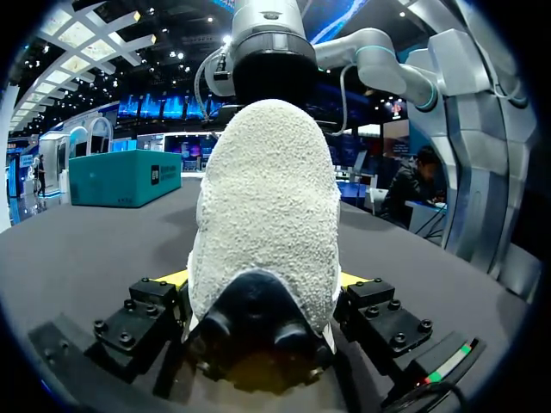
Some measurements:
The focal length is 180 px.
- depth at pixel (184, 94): 175.4in
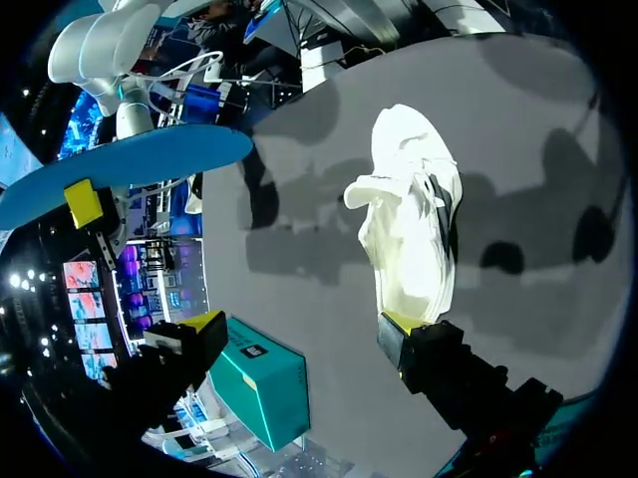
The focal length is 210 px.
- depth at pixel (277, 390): 14.5in
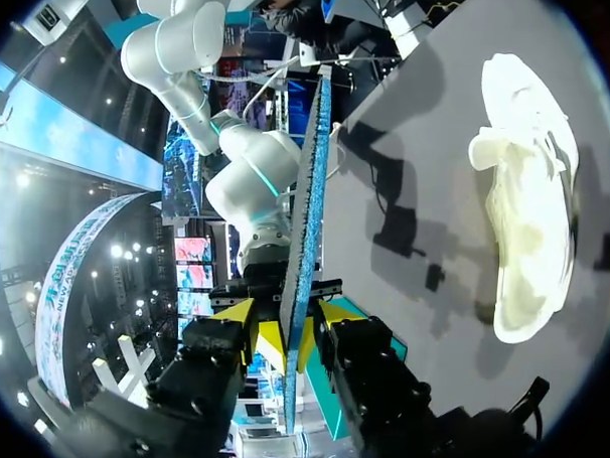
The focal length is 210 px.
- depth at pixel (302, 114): 90.3in
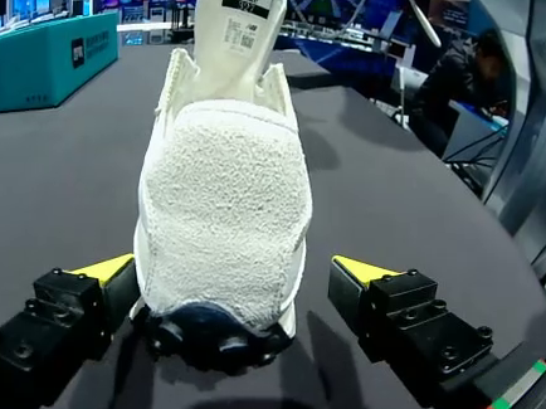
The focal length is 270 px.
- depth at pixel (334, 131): 14.4in
